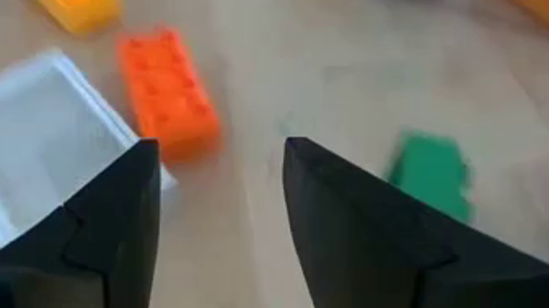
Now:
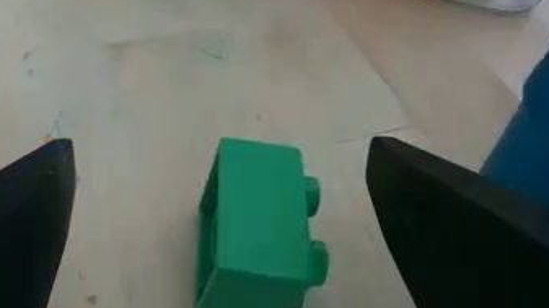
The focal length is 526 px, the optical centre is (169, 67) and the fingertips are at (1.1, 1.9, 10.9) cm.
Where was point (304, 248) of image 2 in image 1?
[456, 199]
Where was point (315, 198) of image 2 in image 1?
[466, 174]
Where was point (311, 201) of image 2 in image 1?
[462, 174]
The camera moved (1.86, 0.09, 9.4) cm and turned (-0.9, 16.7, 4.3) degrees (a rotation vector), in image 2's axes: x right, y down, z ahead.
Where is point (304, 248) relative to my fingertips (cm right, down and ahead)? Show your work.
Match in image 1: (456, 199)
Lens distortion: small
Without the rotation = (456, 199) rotated by (0.9, -16.7, -4.3) degrees = (287, 163)
Shift in y = 163 − 248 = -85 px
Pixels from centre = 163 − 67 = 96 px
Depth = (focal length × move down − pixels from centre × move ahead) ÷ shift = (526 × 0.09 − 96 × 9.4) ÷ (-85) = (47.34 − 902.4) ÷ (-85) = -855.06 ÷ (-85) = 10.1 cm
Right of the camera = (x − centre x) × depth ÷ focal length = (304 − 169) × 10.1 ÷ 526 = 2.6 cm
Down from the camera = (y − centre y) × depth ÷ focal length = (248 − 67) × 10.1 ÷ 526 = 3.5 cm
From the fingertips = (right, down, depth) − fingertips = (2.6, 3.5, 10.1) − (1.1, 1.9, 10.9) = (1.5, 1.6, -0.8) cm
Between the fingers? maybe
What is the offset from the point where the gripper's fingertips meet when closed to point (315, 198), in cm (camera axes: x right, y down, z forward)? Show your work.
Match in image 1: (466, 174)
Lens distortion: small
Without the rotation = (466, 174) rotated by (0.9, -16.7, -4.3) degrees = (293, 140)
Shift in y = 140 − 198 = -58 px
Pixels from centre = 140 − 67 = 73 px
Depth = (focal length × move down − pixels from centre × move ahead) ÷ shift = (526 × 0.09 − 73 × 9.4) ÷ (-58) = (47.34 − 686.2) ÷ (-58) = -638.86 ÷ (-58) = 11.0 cm
Right of the camera = (x − centre x) × depth ÷ focal length = (315 − 169) × 11.0 ÷ 526 = 3.1 cm
Down from the camera = (y − centre y) × depth ÷ focal length = (198 − 67) × 11.0 ÷ 526 = 2.7 cm
From the fingertips = (right, down, depth) − fingertips = (3.1, 2.7, 11.0) − (1.1, 1.9, 10.9) = (2.0, 0.8, 0.1) cm
Between the fingers? maybe
